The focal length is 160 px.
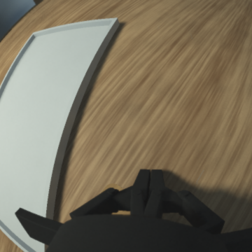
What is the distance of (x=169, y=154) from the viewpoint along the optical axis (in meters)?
0.12

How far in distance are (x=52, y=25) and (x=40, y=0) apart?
2.40m

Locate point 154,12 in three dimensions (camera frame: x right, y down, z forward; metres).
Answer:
(0.031, -0.156, 0.178)

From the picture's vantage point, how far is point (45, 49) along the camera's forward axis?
0.675 ft

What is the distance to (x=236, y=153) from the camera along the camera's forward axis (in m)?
0.10

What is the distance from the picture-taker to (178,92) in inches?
5.15

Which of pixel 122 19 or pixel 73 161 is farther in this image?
pixel 122 19

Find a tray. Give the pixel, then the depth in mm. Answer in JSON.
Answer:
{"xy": [35, 124], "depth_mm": 160}

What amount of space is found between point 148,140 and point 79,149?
2.45 inches

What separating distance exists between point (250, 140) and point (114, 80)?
0.452 ft

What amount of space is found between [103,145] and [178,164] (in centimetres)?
6.3

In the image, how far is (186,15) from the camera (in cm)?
16.4

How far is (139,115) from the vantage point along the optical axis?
134mm

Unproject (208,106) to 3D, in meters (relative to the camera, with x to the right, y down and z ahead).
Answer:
(0.069, -0.017, 0.120)

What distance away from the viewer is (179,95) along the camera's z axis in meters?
0.13

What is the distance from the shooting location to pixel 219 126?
0.11 m
